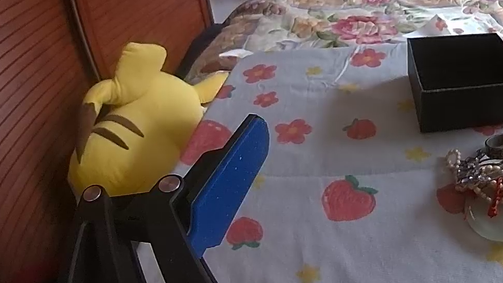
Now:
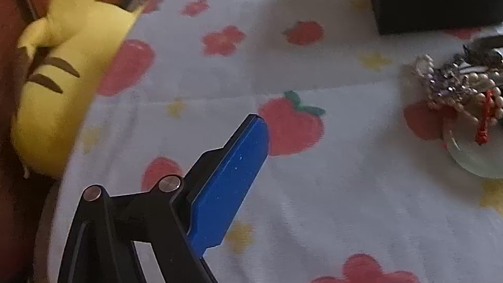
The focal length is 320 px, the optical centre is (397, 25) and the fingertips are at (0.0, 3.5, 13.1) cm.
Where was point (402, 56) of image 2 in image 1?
[439, 150]
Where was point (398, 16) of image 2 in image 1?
[436, 119]
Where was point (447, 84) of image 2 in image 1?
[469, 173]
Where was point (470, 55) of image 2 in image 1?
[489, 150]
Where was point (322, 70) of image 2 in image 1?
[376, 160]
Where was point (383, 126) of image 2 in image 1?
[420, 202]
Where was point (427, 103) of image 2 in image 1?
[454, 187]
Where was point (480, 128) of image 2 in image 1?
[492, 205]
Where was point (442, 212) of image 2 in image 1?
[459, 263]
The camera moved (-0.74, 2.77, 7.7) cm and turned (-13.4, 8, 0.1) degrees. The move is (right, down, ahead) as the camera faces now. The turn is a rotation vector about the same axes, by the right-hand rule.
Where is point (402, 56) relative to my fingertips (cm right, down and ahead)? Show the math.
In image 1: (439, 150)
Lens distortion: too large to triangulate
Depth by eye ≈ 26.0 cm
Right of the camera = (x - centre x) * depth / focal length = (402 - 397) * 26.0 / 320 = 0.4 cm
Down from the camera = (y - centre y) * depth / focal length = (56 - 25) * 26.0 / 320 = 2.5 cm
Offset = (right, down, depth) - fingertips = (0.4, 2.5, 26.0) - (0.0, 3.5, 13.1) = (0.4, -1.0, 12.9) cm
Between the fingers? no
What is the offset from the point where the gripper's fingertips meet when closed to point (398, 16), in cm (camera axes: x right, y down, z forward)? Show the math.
In image 1: (436, 119)
Lens distortion: too large to triangulate
Depth by eye ≈ 26.8 cm
Right of the camera = (x - centre x) * depth / focal length = (398 - 397) * 26.8 / 320 = 0.1 cm
Down from the camera = (y - centre y) * depth / focal length = (16 - 25) * 26.8 / 320 = -0.8 cm
Offset = (right, down, depth) - fingertips = (0.1, -0.8, 26.8) - (0.0, 3.5, 13.1) = (0.1, -4.3, 13.7) cm
Between the fingers? no
